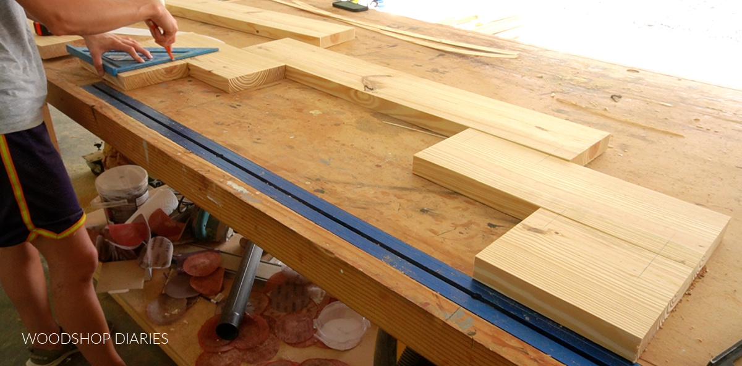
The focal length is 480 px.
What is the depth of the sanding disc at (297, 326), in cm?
186.4
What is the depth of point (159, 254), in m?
2.082
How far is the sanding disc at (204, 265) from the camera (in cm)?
209.4
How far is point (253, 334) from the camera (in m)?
1.816
